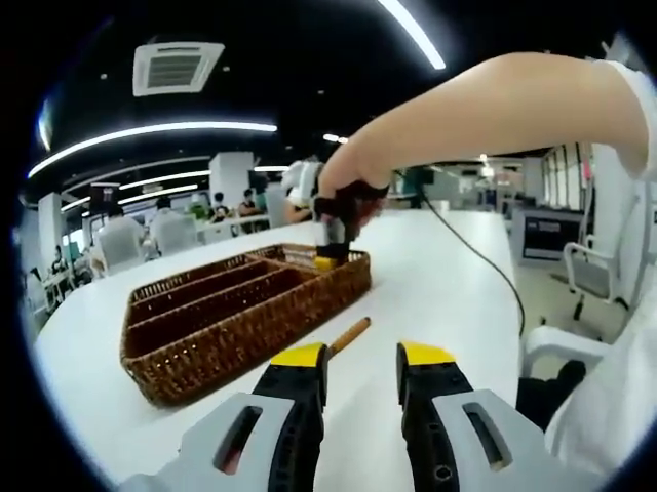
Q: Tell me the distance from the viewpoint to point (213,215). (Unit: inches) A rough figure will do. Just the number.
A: 102
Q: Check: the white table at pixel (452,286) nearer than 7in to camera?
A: no
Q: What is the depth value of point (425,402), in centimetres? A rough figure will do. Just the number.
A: 6
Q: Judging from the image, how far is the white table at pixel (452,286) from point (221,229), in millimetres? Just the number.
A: 2556
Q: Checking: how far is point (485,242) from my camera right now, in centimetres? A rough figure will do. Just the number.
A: 53
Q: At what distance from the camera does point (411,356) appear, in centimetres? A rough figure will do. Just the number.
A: 9
